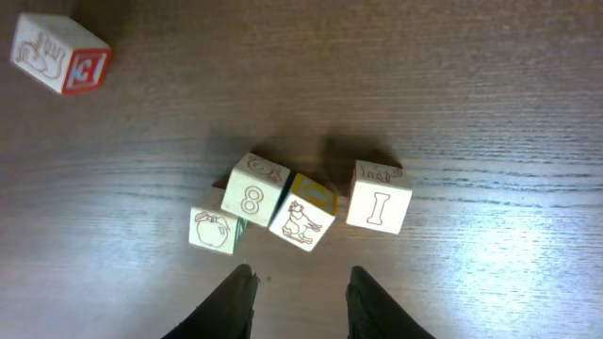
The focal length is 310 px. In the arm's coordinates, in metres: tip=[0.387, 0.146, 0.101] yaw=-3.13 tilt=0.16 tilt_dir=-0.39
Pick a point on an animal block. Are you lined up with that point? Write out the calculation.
Animal block: pixel (258, 175)
Going straight down, the gripper lands at: (324, 162)
Offset right in the image ≈ -0.036 m
Offset up in the image ≈ -0.001 m
Image right, in the arm's axes = (cos(yaw), sin(yaw)) = (cos(-3.13), sin(-3.13)) = (-1.000, -0.012)
Image up, in the arm's axes = (-sin(yaw), cos(yaw)) = (0.012, -1.000)
Move = offset right * image right + offset up * image up = -0.036 * (-1.000, -0.012) + (-0.001) * (0.012, -1.000) = (0.036, 0.001) m
New position = tip + move = (0.387, 0.146) + (0.036, 0.001) = (0.423, 0.147) m
Length of the move = sqrt(0.036^2 + 0.001^2) = 0.036 m
Lined up (within 0.02 m)? 0.036 >= 0.02, so no
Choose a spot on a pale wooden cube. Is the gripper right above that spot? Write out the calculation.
Pale wooden cube: pixel (304, 217)
Going straight down, the gripper lands at: (324, 162)
Offset right in the image ≈ -0.008 m
Offset up in the image ≈ -0.025 m
Image right, in the arm's axes = (cos(yaw), sin(yaw)) = (cos(-3.13), sin(-3.13)) = (-1.000, -0.012)
Image up, in the arm's axes = (-sin(yaw), cos(yaw)) = (0.012, -1.000)
Move = offset right * image right + offset up * image up = -0.008 * (-1.000, -0.012) + (-0.025) * (0.012, -1.000) = (0.008, 0.025) m
New position = tip + move = (0.387, 0.146) + (0.008, 0.025) = (0.395, 0.171) m
Length of the move = sqrt(0.008^2 + 0.025^2) = 0.026 m
Lined up (within 0.02 m)? 0.026 >= 0.02, so no
